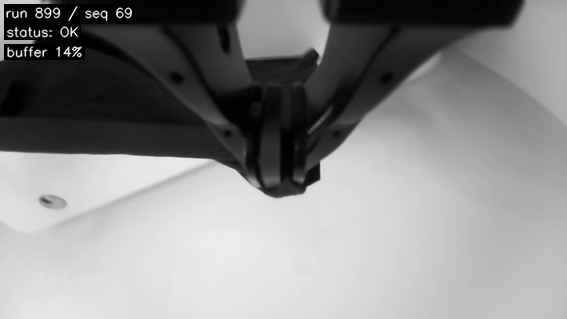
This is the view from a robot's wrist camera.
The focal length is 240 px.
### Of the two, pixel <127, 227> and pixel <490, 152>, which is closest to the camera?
That's pixel <490, 152>.

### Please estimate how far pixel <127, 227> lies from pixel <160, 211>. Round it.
4 inches

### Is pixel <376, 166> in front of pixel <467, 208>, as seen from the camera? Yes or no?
no

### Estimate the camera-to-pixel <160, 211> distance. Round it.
Roughly 24 inches from the viewpoint.

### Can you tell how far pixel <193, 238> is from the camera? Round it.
21 inches or so.

